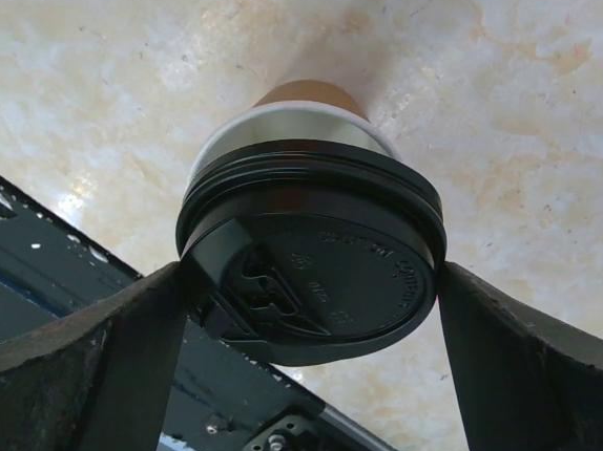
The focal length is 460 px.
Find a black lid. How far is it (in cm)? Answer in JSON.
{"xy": [311, 236], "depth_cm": 12.5}
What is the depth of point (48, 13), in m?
0.225
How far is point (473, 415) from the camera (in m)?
0.112
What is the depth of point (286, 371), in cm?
34.7
